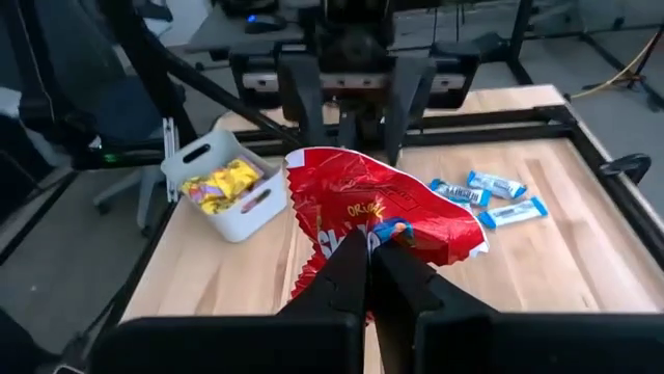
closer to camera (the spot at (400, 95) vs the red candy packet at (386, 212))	the red candy packet at (386, 212)
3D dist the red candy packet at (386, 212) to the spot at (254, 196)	42.5 cm
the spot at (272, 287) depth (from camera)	47.5 cm
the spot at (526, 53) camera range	251.9 cm
